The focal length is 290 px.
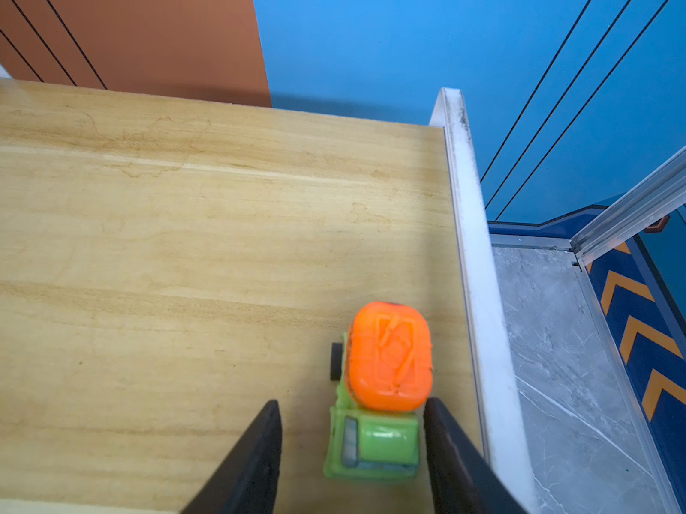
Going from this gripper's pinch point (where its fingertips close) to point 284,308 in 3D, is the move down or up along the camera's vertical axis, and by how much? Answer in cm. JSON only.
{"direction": "up", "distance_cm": 2.7}

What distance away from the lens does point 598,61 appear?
12.00 inches

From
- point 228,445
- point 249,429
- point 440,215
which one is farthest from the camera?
point 440,215

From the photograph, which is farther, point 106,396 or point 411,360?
point 106,396

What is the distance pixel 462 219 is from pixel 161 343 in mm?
133

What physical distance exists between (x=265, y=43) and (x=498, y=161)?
0.353 metres

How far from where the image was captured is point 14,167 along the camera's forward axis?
15.7 cm

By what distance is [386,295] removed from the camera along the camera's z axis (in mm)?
132

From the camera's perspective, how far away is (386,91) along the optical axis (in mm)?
346

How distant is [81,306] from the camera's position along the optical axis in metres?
0.125

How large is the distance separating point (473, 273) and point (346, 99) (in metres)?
0.315

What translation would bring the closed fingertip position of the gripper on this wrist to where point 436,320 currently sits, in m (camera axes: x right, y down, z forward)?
(0.039, -0.021, 0.032)

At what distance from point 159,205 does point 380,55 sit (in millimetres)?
281

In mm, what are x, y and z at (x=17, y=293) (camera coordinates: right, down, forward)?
(-136, 14, 127)

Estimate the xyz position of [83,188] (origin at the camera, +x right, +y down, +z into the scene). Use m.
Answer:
(-0.133, -0.033, 0.152)

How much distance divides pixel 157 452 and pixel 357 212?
0.121m

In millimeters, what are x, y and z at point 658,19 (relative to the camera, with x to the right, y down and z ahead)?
(316, -222, 270)

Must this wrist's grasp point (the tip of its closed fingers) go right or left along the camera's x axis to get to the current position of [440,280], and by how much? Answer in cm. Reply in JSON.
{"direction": "right", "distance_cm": 4.4}

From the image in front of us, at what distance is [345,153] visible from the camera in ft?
0.565

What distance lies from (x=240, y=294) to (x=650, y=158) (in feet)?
1.964

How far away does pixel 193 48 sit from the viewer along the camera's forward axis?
0.316 metres

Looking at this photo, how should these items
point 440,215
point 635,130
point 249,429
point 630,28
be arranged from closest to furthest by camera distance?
point 249,429 < point 440,215 < point 630,28 < point 635,130

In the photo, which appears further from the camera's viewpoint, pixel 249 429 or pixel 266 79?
pixel 266 79

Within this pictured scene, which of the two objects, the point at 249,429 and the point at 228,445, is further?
the point at 228,445

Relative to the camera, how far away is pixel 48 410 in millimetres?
108

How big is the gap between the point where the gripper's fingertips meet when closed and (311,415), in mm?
21

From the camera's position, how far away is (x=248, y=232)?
0.144 metres
